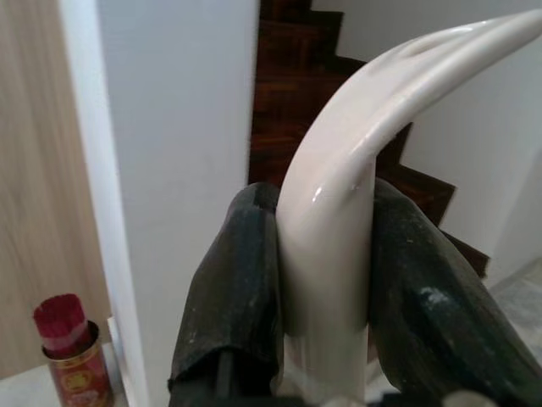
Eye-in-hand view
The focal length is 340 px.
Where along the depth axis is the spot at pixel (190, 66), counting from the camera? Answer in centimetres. 31.6
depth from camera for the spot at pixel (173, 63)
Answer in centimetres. 30.9
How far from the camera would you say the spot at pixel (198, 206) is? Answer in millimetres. 404
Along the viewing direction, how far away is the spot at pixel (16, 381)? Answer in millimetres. 864
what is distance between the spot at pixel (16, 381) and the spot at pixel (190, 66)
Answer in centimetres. 96.8
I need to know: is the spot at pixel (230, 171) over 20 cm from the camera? Yes
